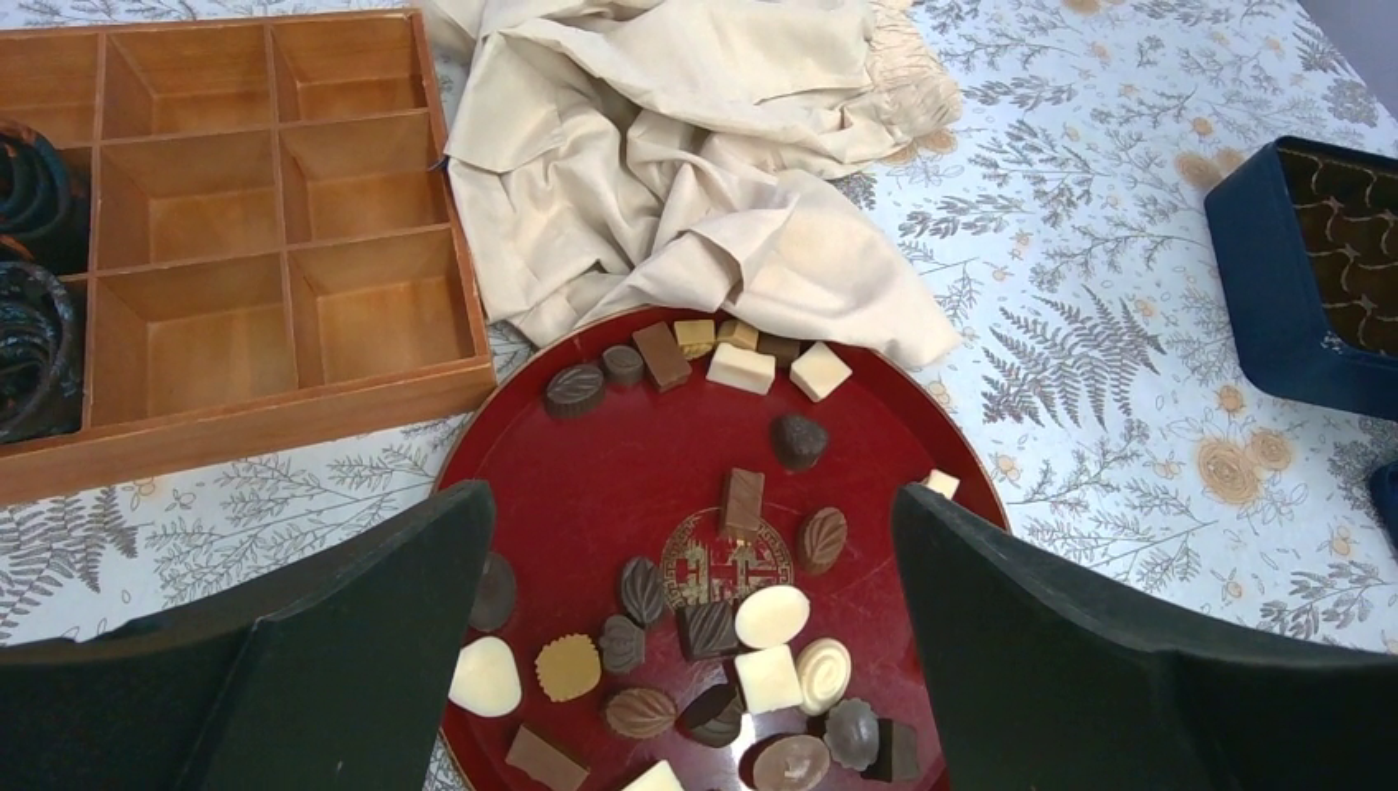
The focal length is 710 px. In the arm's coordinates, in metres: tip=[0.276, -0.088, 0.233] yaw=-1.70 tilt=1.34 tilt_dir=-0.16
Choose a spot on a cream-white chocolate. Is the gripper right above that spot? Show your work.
Cream-white chocolate: pixel (774, 610)
Going straight down, the gripper lands at: (637, 638)
Error right in the image ≈ 0.066 m
Error up in the image ≈ 0.016 m
Image right, in the arm's axes = (cos(yaw), sin(yaw)) = (cos(-1.70), sin(-1.70)) = (-0.129, -0.992)
Image up, in the arm's axes = (-sin(yaw), cos(yaw)) = (0.992, -0.129)
Move = error right · image right + error up · image up = 0.066 · (-0.129, -0.992) + 0.016 · (0.992, -0.129) = (0.007, -0.068) m
Target = tip + move = (0.276, -0.088) + (0.007, -0.068) = (0.283, -0.156) m
Length of the move = √(0.007² + (-0.068)²) = 0.068 m
Lined up (within 0.02 m)? 0.068 ≥ 0.02, so no
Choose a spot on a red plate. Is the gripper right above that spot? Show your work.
Red plate: pixel (604, 478)
Going straight down, the gripper lands at: (637, 638)
Error right in the image ≈ -0.021 m
Error up in the image ≈ 0.082 m
Image right, in the arm's axes = (cos(yaw), sin(yaw)) = (cos(-1.70), sin(-1.70)) = (-0.129, -0.992)
Image up, in the arm's axes = (-sin(yaw), cos(yaw)) = (0.992, -0.129)
Move = error right · image right + error up · image up = -0.021 · (-0.129, -0.992) + 0.082 · (0.992, -0.129) = (0.084, 0.010) m
Target = tip + move = (0.276, -0.088) + (0.084, 0.010) = (0.360, -0.078) m
Length of the move = √(0.084² + 0.010²) = 0.085 m
Lined up (within 0.02 m)? 0.085 ≥ 0.02, so no
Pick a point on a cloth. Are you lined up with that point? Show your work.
Cloth: pixel (661, 116)
Going straight down, the gripper lands at: (637, 638)
Error right in the image ≈ -0.002 m
Error up in the image ≈ 0.301 m
Image right, in the arm's axes = (cos(yaw), sin(yaw)) = (cos(-1.70), sin(-1.70)) = (-0.129, -0.992)
Image up, in the arm's axes = (-sin(yaw), cos(yaw)) = (0.992, -0.129)
Move = error right · image right + error up · image up = -0.002 · (-0.129, -0.992) + 0.301 · (0.992, -0.129) = (0.299, -0.037) m
Target = tip + move = (0.276, -0.088) + (0.299, -0.037) = (0.575, -0.125) m
Length of the move = √(0.299² + (-0.037)²) = 0.301 m
Lined up (within 0.02 m)? 0.301 ≥ 0.02, so no
